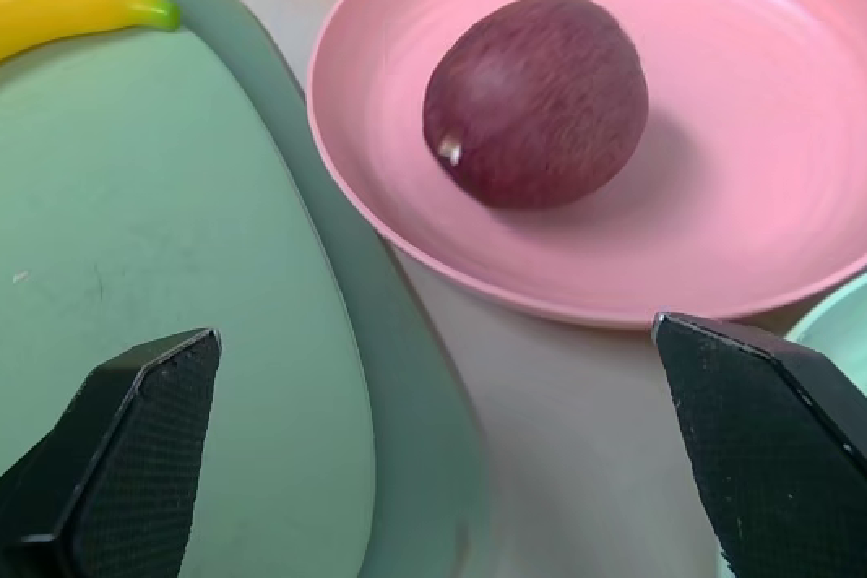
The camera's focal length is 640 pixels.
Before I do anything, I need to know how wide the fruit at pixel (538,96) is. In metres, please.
Roughly 0.062 m.

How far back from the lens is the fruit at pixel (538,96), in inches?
It's about 6.5 in away.

